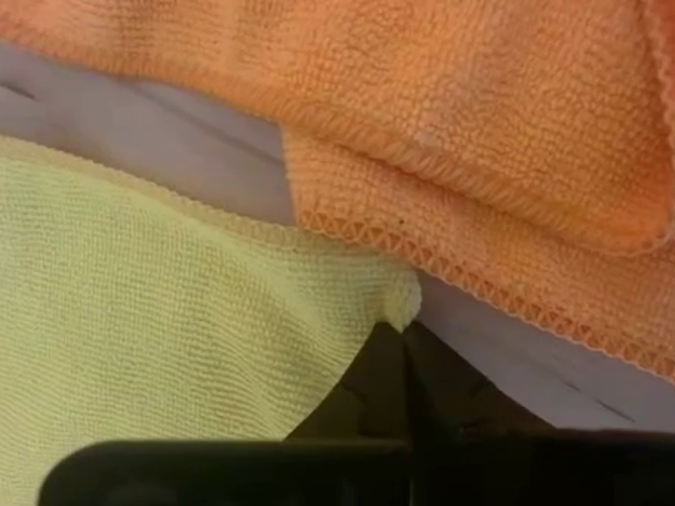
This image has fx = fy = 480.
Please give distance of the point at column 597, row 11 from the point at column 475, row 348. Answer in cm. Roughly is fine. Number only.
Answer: 7
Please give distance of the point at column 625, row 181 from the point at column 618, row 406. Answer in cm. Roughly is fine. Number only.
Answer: 5
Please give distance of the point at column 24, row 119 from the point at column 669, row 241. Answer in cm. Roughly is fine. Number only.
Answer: 16
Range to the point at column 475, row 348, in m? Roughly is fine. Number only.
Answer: 0.11
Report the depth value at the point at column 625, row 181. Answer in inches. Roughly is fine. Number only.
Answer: 3
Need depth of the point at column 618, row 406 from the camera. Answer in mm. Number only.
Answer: 102
